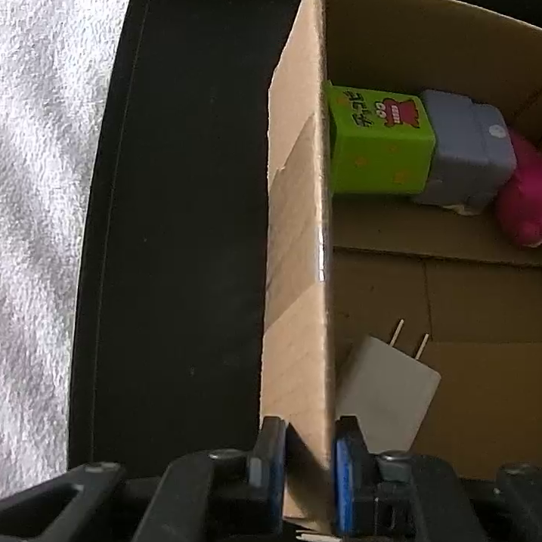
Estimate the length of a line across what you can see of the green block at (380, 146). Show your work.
True span ≈ 4.5 cm
Edges: (380, 91), (380, 193)
Span in the image = 193 - 91 = 102 px
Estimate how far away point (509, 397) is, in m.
0.216
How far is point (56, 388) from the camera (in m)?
0.187
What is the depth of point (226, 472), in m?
0.091
